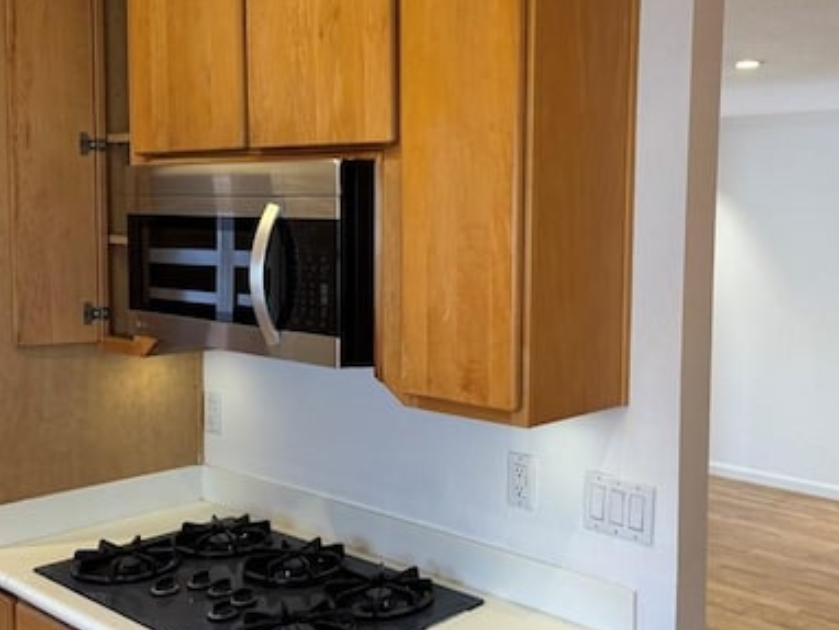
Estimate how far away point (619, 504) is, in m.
1.886
